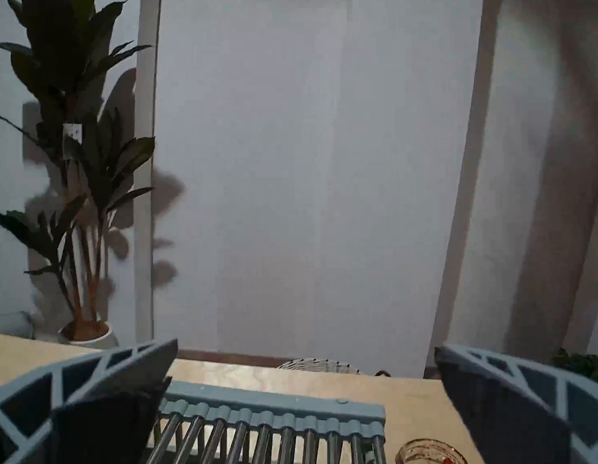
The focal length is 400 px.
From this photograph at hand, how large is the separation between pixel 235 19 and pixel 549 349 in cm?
216.8

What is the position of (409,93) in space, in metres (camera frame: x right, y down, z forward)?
(0.415, -0.522, 1.452)

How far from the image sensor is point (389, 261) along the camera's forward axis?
1.593 m

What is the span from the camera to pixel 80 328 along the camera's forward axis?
1.555m

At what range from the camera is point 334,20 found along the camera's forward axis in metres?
1.574

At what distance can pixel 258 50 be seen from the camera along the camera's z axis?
1606 mm

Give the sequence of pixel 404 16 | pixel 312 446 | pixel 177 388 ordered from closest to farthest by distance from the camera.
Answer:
pixel 312 446 → pixel 177 388 → pixel 404 16

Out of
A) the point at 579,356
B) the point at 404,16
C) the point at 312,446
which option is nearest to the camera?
the point at 312,446

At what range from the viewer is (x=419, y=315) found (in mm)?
1643

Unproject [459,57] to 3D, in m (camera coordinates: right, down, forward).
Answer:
(0.603, -0.659, 1.420)

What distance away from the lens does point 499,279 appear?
180.5 cm

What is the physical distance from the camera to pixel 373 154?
1503 mm

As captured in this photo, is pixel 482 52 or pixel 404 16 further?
pixel 482 52

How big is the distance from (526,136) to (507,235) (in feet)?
1.506

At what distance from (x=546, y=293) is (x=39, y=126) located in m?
2.337

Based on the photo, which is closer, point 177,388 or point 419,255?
point 177,388

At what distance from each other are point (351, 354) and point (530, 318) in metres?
0.941

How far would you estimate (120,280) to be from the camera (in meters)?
1.645

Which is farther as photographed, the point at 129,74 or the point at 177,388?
the point at 129,74

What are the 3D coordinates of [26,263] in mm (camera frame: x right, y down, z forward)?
(-1306, 147, 1790)

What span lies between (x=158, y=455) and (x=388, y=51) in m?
1.490

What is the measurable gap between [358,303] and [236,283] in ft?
1.893

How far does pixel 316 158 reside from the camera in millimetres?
1696
